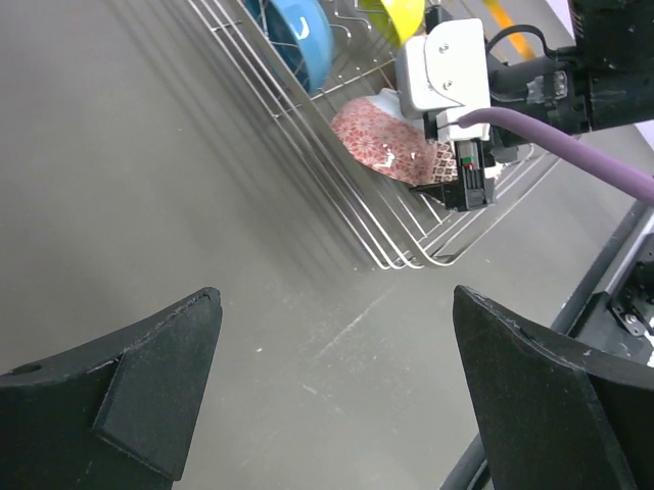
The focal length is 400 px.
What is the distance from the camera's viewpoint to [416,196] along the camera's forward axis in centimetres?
48.3

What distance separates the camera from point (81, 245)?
13.00 inches

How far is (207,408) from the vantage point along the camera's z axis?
336mm

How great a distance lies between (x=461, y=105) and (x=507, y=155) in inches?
3.91

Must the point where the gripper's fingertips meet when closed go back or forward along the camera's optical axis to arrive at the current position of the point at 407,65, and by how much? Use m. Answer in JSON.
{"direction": "forward", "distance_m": 0.072}

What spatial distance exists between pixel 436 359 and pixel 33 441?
0.421 metres

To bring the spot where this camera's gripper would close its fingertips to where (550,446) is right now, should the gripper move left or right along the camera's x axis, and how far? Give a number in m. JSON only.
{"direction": "right", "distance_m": 0.044}

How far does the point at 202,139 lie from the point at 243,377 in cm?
23.2

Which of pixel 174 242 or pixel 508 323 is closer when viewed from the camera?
pixel 508 323

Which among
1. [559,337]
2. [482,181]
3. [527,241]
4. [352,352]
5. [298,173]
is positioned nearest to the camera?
[559,337]

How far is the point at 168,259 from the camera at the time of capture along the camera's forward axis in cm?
35.4

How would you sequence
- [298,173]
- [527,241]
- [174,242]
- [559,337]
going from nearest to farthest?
[559,337] < [174,242] < [298,173] < [527,241]

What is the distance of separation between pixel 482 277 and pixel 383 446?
233mm

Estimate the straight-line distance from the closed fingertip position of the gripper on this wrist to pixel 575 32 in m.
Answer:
0.197

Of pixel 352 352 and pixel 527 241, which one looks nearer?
pixel 352 352

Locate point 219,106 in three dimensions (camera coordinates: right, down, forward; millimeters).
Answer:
(-117, -144, 412)

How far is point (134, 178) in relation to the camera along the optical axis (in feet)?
1.183

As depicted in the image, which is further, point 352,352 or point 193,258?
point 352,352

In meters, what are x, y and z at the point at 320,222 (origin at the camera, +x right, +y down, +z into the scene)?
(-0.013, -0.025, 0.424)

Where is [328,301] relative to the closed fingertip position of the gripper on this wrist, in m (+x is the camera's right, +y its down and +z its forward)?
(-0.005, 0.037, 0.255)

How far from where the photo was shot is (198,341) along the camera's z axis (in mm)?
126

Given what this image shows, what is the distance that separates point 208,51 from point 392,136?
0.228 meters

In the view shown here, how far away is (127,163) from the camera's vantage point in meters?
0.361

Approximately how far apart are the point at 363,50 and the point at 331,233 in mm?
252

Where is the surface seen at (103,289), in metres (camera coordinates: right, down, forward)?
(-0.190, 0.036, 0.328)

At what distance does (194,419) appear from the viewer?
0.408 ft

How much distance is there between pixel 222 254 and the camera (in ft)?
1.229
